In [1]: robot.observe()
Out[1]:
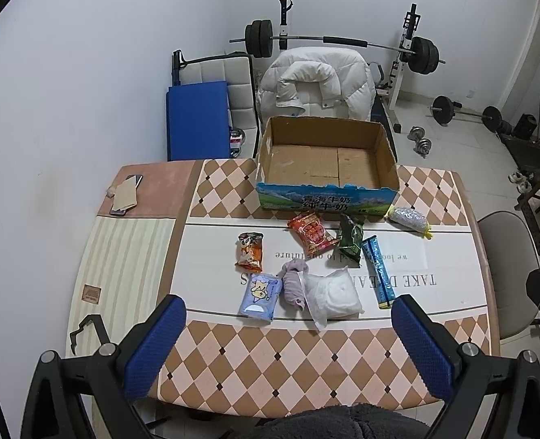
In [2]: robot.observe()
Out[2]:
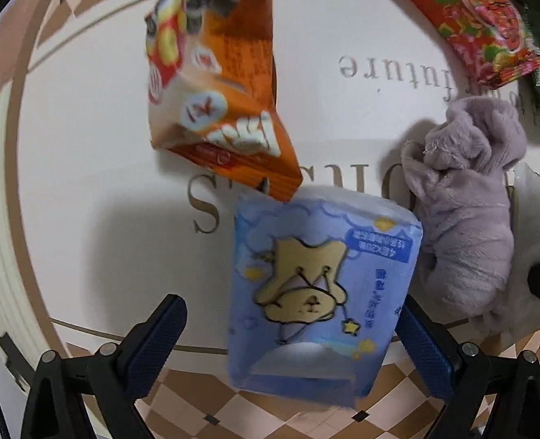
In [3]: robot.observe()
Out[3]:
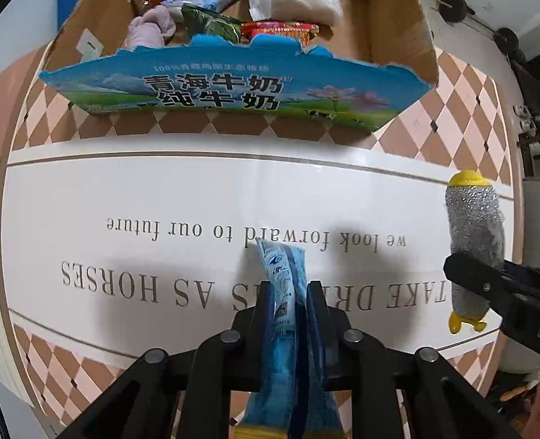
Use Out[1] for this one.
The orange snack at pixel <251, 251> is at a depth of 0.529 m.
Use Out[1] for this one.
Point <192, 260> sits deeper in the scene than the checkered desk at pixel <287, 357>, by 0.128 m.
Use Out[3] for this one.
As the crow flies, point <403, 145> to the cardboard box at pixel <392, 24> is 0.137 m.
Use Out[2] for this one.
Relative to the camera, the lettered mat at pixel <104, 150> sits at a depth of 0.087 m.
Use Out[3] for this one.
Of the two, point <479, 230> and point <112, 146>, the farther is point <112, 146>.
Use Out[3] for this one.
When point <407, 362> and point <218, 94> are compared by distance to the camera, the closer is point <407, 362>.
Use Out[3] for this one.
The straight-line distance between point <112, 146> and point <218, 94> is 0.130 m.
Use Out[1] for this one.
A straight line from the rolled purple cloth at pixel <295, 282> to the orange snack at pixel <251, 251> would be 0.113 m long.
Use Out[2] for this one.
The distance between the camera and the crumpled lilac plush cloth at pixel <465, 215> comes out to 0.072 m.
